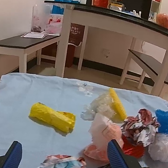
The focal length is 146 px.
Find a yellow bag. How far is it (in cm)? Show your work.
Position in the image: (52, 117)
Endpoints: (30, 110), (74, 124)
Apparent size = sqrt((74 - 30)^2 + (124 - 110)^2) = 46 px
Real size ≈ 9.4 cm
Distance = focal length * real size / apparent size = 146 * 9.4 / 46 = 29.8 cm
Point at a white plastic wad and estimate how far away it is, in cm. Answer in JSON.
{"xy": [163, 147], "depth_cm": 20.2}
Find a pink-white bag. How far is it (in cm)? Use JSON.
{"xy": [102, 131], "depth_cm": 20.0}
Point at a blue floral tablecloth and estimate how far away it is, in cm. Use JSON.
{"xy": [26, 99], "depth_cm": 33.5}
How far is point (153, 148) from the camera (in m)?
0.22
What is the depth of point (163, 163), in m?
0.22
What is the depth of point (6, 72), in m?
1.22
